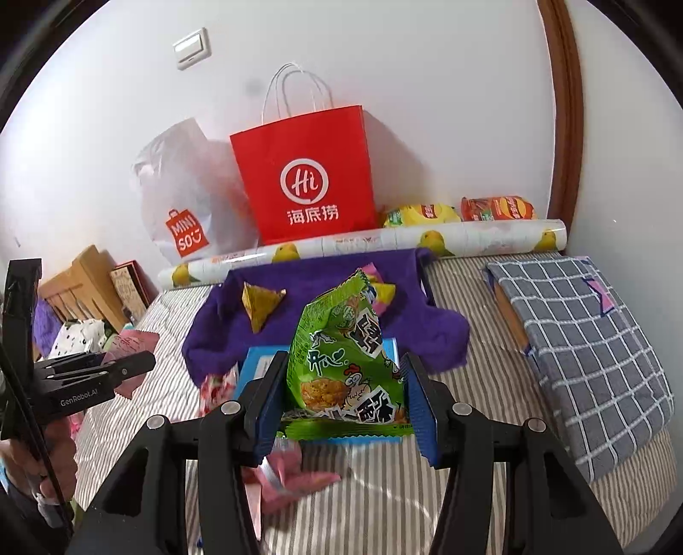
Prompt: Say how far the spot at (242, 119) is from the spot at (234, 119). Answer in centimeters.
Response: 2 cm

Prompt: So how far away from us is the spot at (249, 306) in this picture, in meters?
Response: 0.35 m

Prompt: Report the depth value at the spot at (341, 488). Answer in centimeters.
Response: 19 cm

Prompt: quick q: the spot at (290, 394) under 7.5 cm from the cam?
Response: no

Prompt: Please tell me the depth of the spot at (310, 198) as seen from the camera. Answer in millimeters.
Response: 440 mm

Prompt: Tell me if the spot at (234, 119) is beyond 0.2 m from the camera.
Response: yes

